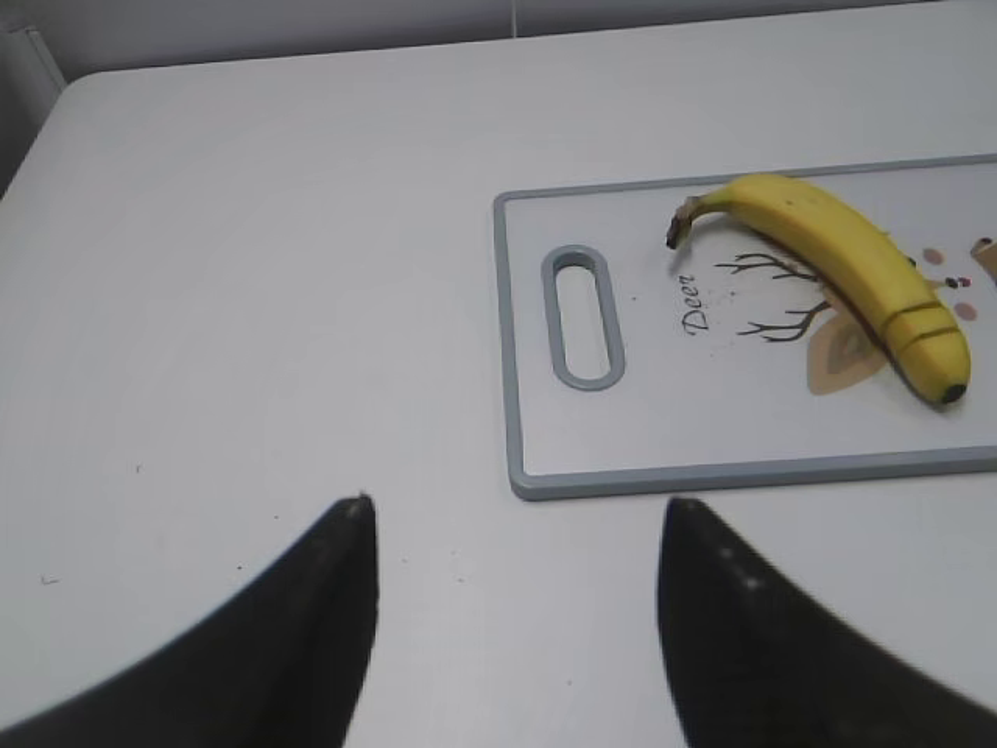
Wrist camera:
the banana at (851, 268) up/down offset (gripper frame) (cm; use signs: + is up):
-3
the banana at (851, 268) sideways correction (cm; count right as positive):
18
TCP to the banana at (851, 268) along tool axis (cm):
30
